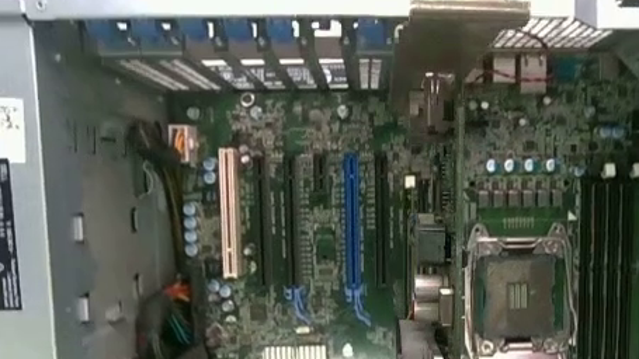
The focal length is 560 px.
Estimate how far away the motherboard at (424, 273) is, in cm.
39.2
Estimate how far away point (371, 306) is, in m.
0.388
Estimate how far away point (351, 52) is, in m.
0.269
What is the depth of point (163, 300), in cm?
32.9
